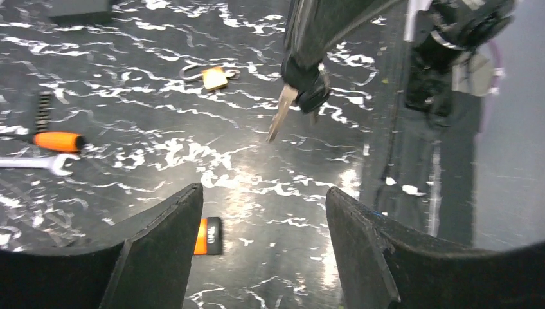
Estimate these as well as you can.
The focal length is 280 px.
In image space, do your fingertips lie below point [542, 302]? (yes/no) No
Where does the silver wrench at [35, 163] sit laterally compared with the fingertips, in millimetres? Left 334 mm
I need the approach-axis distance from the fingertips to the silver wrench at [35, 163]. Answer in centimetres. Roughly 16.5 cm
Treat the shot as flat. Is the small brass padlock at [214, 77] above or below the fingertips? Above
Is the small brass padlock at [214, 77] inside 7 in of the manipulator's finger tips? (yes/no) No
